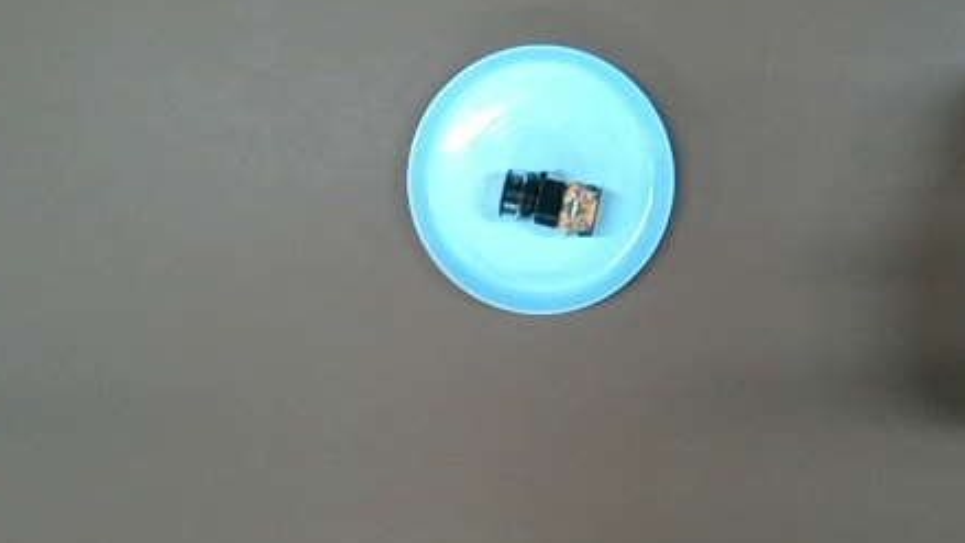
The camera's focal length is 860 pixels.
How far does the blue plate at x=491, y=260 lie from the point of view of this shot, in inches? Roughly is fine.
24 in.

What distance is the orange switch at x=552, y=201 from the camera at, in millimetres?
588 mm.

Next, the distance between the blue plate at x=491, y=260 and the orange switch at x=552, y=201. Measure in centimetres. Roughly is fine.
6 cm.

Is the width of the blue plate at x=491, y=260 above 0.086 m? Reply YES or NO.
YES.

